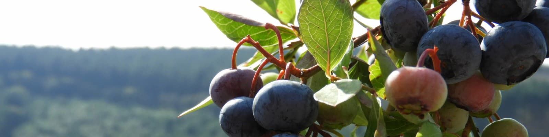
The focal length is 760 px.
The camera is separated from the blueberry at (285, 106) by 0.156 meters.
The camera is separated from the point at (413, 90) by 0.135 meters.
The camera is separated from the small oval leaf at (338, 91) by 0.148 meters.
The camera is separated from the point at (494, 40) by 0.156 meters.
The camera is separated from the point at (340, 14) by 0.164 meters.
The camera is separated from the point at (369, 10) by 0.225 meters.
